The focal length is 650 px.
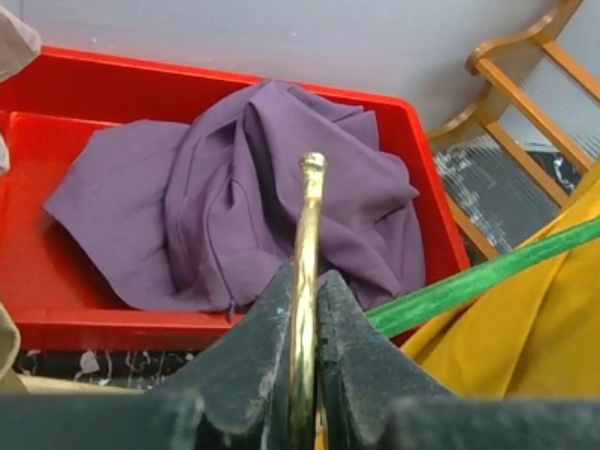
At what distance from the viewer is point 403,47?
706 mm

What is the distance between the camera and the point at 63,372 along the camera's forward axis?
509 millimetres

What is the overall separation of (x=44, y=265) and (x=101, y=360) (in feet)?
0.319

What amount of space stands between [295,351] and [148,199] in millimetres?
488

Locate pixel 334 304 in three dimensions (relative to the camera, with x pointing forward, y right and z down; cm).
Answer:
(11.8, 0.6, 1.4)

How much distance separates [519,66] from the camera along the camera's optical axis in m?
0.747

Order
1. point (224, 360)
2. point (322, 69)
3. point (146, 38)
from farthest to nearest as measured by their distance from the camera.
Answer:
point (322, 69) → point (146, 38) → point (224, 360)

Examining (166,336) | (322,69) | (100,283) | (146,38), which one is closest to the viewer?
(166,336)

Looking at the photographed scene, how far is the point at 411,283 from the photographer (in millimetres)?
625

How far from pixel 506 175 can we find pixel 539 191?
4.8 cm

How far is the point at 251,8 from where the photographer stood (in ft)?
2.054

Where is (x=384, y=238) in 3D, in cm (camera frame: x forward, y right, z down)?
(63.1, 8.2, 1.3)

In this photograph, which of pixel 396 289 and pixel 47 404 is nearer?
pixel 47 404

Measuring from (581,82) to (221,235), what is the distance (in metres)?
0.464

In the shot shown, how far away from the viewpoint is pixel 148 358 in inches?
21.13

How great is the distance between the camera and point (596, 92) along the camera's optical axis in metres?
0.707

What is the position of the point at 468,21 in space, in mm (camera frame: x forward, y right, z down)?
(698, 185, -223)

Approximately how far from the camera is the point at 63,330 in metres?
0.469

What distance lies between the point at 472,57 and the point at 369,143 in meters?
0.142

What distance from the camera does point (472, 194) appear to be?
78.0cm

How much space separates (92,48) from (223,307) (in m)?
0.304

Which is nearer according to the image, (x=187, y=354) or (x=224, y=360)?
(x=224, y=360)
